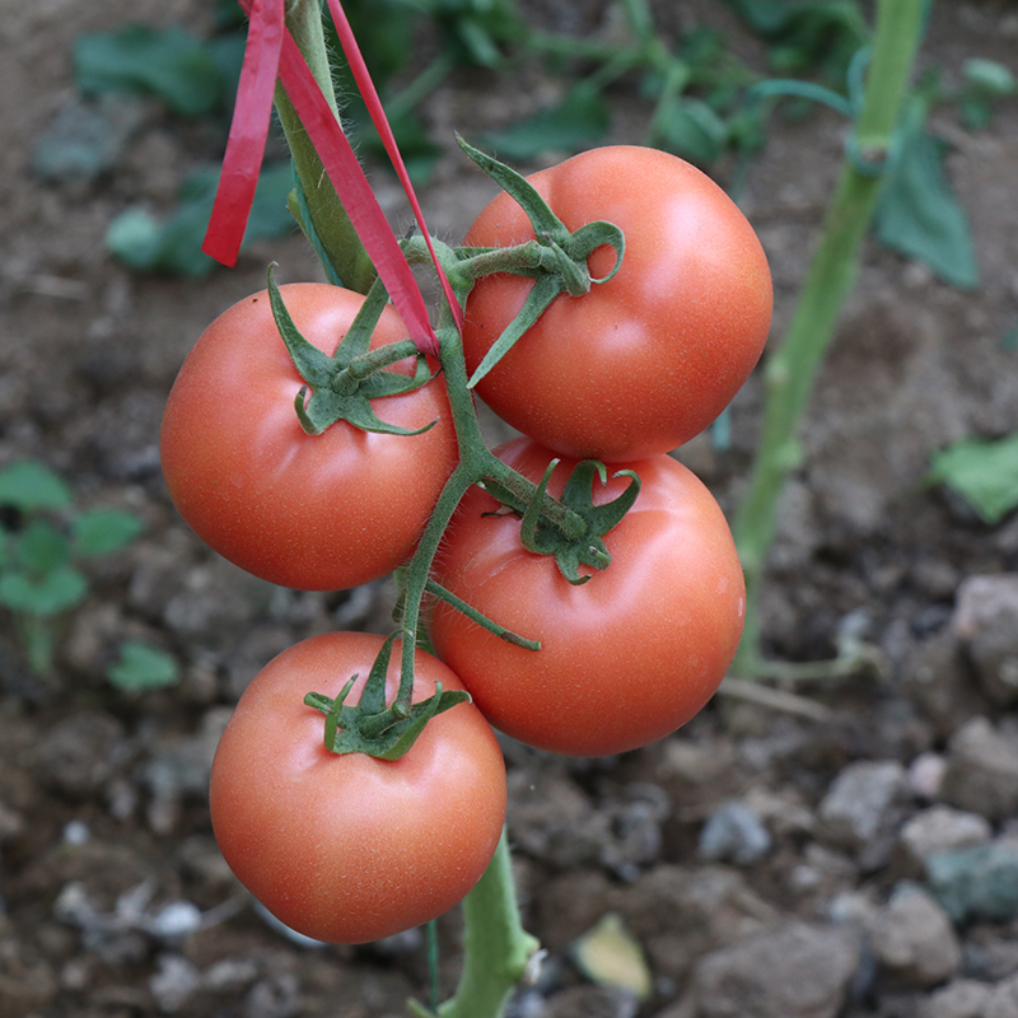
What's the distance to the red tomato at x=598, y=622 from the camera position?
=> 37.0 centimeters.
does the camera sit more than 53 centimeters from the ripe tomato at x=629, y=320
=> No.
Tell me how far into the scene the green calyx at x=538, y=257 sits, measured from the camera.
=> 34.7 centimeters.
